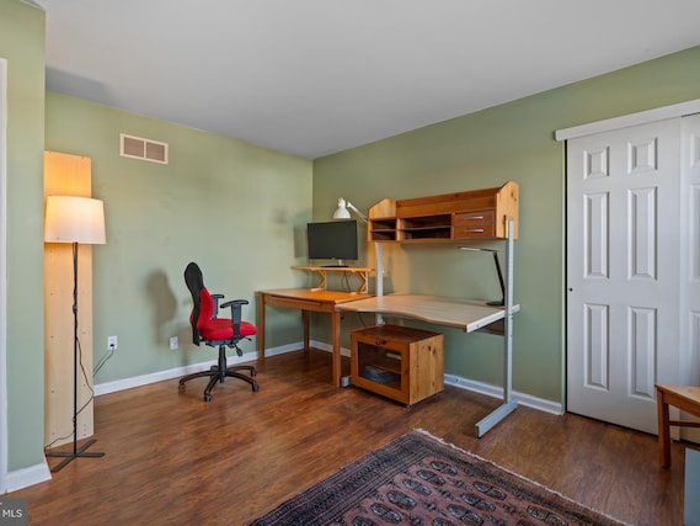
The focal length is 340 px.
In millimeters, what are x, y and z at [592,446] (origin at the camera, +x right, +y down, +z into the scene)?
(1499, 1138, 2181)

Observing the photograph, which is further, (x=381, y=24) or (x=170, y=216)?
(x=170, y=216)

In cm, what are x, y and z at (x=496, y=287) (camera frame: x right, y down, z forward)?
(123, 21, 292)

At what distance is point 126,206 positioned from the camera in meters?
2.93

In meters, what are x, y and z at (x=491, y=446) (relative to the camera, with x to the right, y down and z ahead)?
(0.87, 1.14, 2.15)

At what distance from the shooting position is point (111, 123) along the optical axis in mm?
2850

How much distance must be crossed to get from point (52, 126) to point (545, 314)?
4115mm

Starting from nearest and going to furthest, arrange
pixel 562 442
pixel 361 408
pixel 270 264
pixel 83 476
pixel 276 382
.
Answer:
1. pixel 83 476
2. pixel 562 442
3. pixel 361 408
4. pixel 276 382
5. pixel 270 264

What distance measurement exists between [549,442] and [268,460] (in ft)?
5.75

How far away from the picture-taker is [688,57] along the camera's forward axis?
2178 mm

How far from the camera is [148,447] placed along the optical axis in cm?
204

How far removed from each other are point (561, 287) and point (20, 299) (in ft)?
11.2

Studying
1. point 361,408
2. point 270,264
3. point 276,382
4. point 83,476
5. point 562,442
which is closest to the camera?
point 83,476

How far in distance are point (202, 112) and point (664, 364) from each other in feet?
13.0

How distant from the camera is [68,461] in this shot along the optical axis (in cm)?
188

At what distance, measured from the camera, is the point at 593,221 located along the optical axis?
8.25ft

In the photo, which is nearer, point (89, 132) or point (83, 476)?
point (83, 476)

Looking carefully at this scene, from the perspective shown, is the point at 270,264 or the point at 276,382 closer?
the point at 276,382

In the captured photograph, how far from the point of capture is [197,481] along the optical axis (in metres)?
1.75

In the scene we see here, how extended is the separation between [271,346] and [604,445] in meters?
3.10

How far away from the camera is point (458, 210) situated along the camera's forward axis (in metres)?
3.04

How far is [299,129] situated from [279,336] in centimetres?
236

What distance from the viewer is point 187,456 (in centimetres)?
197
